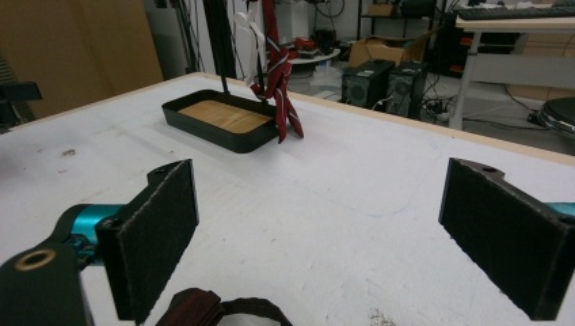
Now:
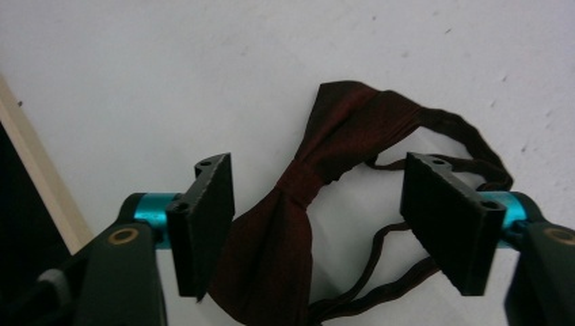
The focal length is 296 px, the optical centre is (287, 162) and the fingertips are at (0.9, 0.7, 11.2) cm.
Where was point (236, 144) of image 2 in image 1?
out of view
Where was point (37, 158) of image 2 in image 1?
out of view
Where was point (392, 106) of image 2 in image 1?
[204, 301]
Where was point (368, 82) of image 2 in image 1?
[205, 286]
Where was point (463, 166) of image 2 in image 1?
out of view
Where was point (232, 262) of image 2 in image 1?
out of view
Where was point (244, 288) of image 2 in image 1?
out of view
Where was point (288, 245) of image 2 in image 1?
out of view
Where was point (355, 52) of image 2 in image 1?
[207, 265]
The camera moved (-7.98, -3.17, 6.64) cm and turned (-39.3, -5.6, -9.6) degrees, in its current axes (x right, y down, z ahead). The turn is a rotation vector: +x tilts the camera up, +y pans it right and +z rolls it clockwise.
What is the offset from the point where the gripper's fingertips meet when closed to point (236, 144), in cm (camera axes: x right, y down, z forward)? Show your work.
Match in image 1: out of view, so can't triangulate
Depth by eye: about 15.8 cm
Right of the camera = (x - centre x) * depth / focal length = (236 - 287) * 15.8 / 296 = -2.7 cm
Down from the camera = (y - centre y) * depth / focal length = (144 - 162) * 15.8 / 296 = -1.0 cm
Offset = (right, down, depth) - fingertips = (-2.7, -1.0, 15.8) - (0.9, 0.7, 11.2) = (-3.6, -1.7, 4.6) cm
Between the fingers? no
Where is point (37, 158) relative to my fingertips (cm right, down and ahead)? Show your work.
Match in image 1: out of view, so can't triangulate
Depth by eye: about 16.0 cm
Right of the camera: about -13.7 cm
Down from the camera: about -0.2 cm
Offset = (right, down, depth) - fingertips = (-13.7, -0.2, 16.0) - (0.9, 0.7, 11.2) = (-14.6, -0.9, 4.8) cm
Between the fingers? no
